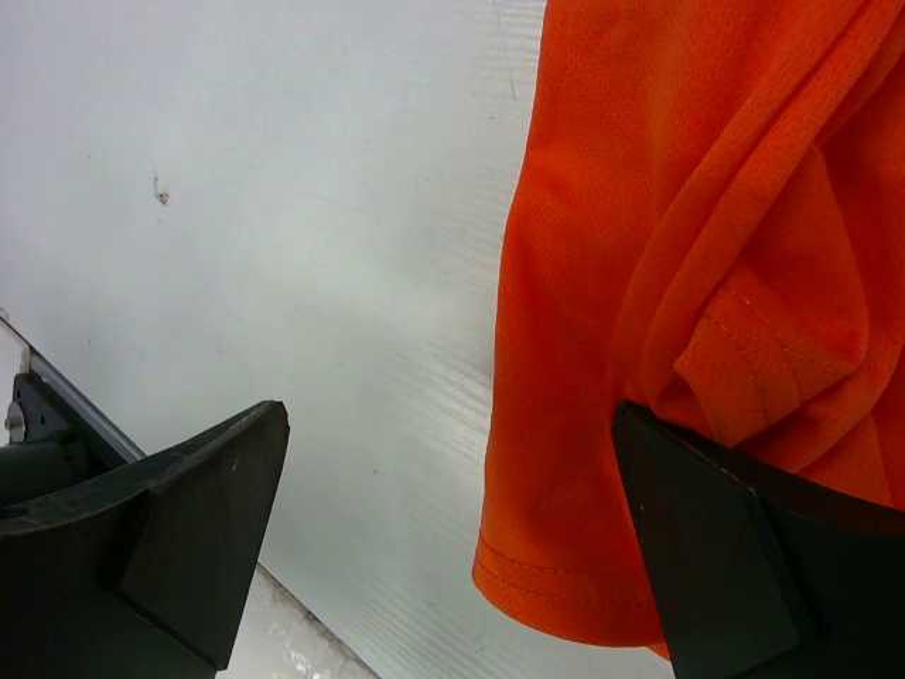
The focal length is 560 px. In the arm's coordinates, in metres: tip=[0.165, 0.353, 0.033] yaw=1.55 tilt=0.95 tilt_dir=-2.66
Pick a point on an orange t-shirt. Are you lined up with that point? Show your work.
Orange t-shirt: pixel (704, 246)
Spot straight below the gripper: (504, 398)
Gap right in the image ≈ 0.062 m
Gap up in the image ≈ 0.041 m
Image right, in the arm's axes = (cos(yaw), sin(yaw)) = (cos(1.55), sin(1.55)) = (0.021, 1.000)
Image up, in the arm's axes = (-sin(yaw), cos(yaw)) = (-1.000, 0.021)
Move = gap right * image right + gap up * image up = 0.062 * (0.021, 1.000) + 0.041 * (-1.000, 0.021) = (-0.040, 0.063) m
Target = tip + move = (0.165, 0.353) + (-0.040, 0.063) = (0.125, 0.416) m
Length of the move = sqrt((-0.040)^2 + 0.063^2) = 0.075 m
Lined up (within 0.02 m)? 0.075 >= 0.02, so no
